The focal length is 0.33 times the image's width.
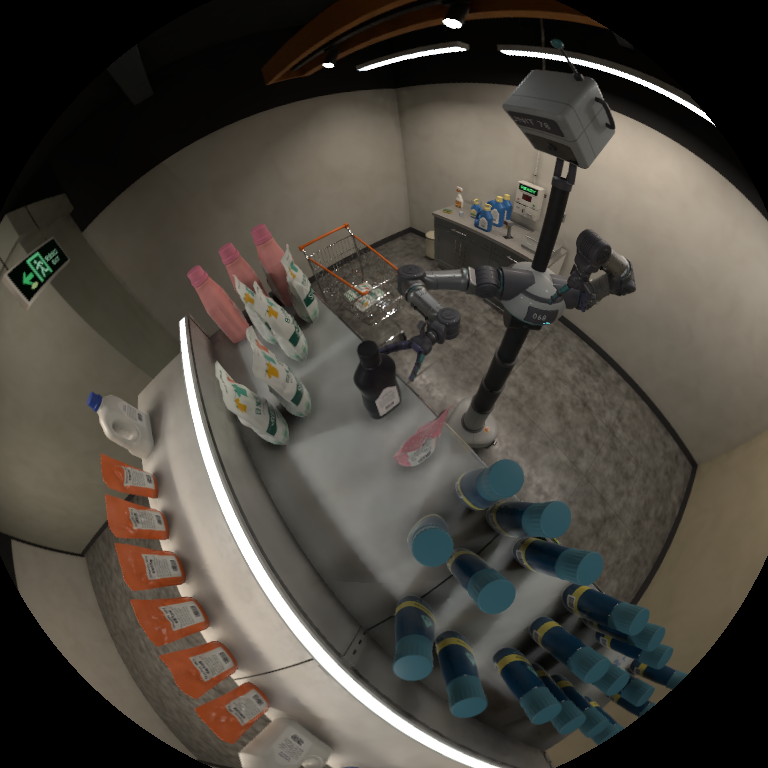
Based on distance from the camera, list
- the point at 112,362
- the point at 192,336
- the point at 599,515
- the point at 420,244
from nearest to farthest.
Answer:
the point at 192,336 < the point at 112,362 < the point at 599,515 < the point at 420,244

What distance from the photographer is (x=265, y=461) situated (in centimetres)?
62.7

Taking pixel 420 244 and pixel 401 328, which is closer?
pixel 401 328

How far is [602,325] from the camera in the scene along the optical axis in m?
1.961

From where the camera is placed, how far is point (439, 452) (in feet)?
1.925

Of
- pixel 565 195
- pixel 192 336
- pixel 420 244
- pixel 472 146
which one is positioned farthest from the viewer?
pixel 420 244

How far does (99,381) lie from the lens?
1156mm

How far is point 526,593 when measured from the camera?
1.245ft

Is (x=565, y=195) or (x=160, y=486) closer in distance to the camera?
(x=565, y=195)

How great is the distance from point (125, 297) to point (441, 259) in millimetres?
3697

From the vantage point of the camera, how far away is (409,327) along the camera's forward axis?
2658 millimetres

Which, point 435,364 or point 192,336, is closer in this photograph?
point 192,336

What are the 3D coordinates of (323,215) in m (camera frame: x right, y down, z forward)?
(-0.765, -2.131, 2.654)

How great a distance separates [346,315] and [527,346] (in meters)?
2.058

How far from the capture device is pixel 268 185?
1955 millimetres

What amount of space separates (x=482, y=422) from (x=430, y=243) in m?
2.535

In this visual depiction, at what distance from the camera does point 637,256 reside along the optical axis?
1.192 m

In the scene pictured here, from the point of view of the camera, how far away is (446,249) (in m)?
2.644

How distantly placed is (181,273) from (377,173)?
274.4 cm

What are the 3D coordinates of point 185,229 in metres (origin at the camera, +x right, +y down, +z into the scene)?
(-2.048, -1.594, 1.694)

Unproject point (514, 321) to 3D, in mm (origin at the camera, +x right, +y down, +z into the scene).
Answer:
(472, -226, 815)

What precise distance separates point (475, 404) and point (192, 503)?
4.885 feet

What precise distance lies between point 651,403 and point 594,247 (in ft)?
9.922
